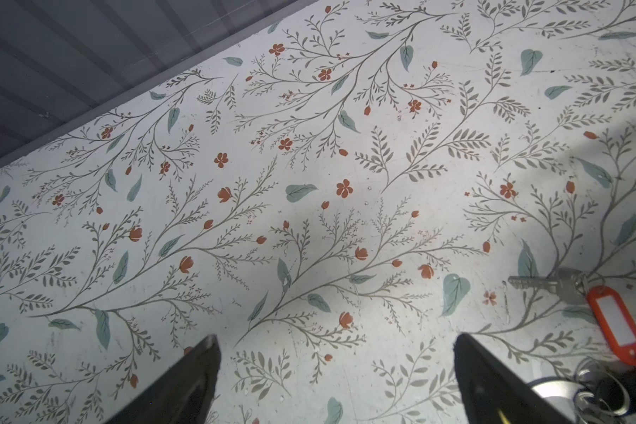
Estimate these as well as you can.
Left or right in the image: which way should the key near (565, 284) be moved to line up with the gripper? -> Left.
On which side of the red tag does the gripper appear in the picture, right or left? -> Left.
